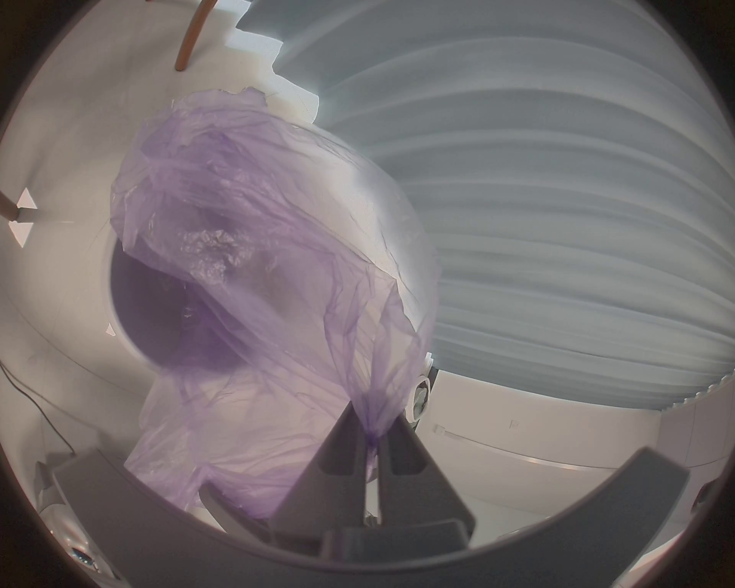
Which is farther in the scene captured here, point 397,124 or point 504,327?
point 504,327

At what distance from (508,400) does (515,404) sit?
7.6cm

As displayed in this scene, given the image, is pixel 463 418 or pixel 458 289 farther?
pixel 463 418

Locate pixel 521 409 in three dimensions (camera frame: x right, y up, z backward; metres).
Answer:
(1.339, -0.996, -1.305)

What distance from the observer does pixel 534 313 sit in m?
0.654

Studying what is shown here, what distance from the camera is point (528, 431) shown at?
3.930 ft

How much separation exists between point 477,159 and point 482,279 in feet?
1.408

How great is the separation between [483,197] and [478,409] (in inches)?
69.79

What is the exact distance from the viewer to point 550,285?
1.692 ft

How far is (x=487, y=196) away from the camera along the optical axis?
45.6cm

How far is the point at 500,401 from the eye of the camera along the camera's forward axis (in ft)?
4.663

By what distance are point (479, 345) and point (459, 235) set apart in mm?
789

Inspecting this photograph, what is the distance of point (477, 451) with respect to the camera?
1.312 meters

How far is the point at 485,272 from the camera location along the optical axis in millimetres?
629

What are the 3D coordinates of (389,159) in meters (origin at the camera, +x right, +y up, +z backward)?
(0.056, 0.354, -0.454)

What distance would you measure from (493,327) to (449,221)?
612 mm

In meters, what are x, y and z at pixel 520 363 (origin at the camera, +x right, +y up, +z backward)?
(0.923, -0.414, -0.980)

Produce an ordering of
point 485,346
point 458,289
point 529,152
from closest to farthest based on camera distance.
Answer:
point 529,152 → point 458,289 → point 485,346

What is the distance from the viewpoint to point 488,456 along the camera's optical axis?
4.107 feet

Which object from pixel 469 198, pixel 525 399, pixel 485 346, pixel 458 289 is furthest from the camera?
pixel 525 399

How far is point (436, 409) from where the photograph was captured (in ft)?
5.340

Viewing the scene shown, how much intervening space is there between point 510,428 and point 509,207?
1845 millimetres

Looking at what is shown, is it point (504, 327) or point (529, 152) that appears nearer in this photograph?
point (529, 152)
